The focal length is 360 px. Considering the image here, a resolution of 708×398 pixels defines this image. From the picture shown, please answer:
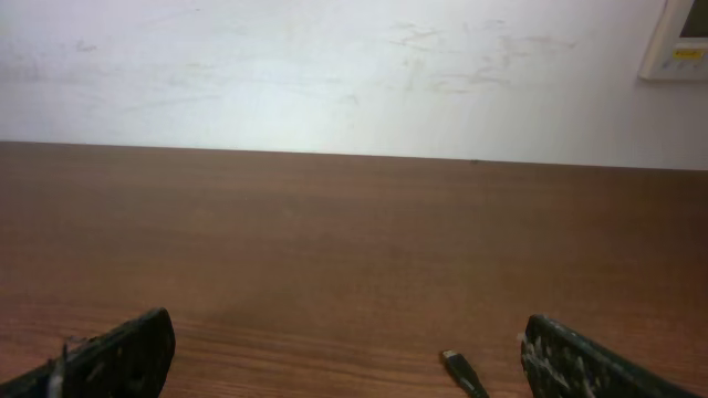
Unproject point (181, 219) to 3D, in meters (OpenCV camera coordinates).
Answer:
(-0.218, 0.027, 0.462)

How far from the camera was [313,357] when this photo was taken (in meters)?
0.28

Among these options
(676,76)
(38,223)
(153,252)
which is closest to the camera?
(153,252)

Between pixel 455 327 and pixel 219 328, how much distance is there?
0.669 ft

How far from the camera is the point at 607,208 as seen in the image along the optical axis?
1.563 feet

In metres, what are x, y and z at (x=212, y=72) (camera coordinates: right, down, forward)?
(-0.231, -0.211, 0.599)

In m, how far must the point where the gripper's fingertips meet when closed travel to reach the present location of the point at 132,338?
0.05

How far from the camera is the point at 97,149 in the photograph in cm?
67.3

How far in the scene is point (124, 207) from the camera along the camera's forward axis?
488 mm

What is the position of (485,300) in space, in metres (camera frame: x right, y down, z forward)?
(0.127, 0.096, 0.337)

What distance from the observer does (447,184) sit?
0.54 meters

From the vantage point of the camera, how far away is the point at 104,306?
13.10 inches

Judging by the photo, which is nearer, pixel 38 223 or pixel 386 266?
pixel 386 266

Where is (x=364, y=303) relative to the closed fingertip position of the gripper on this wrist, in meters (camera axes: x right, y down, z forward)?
(0.013, 0.063, 0.239)

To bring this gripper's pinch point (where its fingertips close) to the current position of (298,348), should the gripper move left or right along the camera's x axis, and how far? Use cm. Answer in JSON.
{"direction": "left", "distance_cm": 4.3}

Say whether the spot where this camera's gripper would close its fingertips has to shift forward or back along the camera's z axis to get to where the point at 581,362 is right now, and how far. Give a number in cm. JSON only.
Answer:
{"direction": "back", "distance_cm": 2.4}

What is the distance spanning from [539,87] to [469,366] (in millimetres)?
451

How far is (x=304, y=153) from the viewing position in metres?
0.65

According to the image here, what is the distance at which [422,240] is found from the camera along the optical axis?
420mm

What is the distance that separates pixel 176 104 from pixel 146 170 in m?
0.13

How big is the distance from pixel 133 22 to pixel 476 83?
55.8cm

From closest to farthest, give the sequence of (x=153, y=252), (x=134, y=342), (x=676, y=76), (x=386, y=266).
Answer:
(x=134, y=342) < (x=386, y=266) < (x=153, y=252) < (x=676, y=76)

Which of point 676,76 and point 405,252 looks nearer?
point 405,252

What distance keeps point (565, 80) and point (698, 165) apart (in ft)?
0.89

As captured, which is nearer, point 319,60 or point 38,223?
point 38,223

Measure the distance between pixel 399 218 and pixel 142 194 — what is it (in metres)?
0.38

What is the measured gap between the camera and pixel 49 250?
1.334 ft
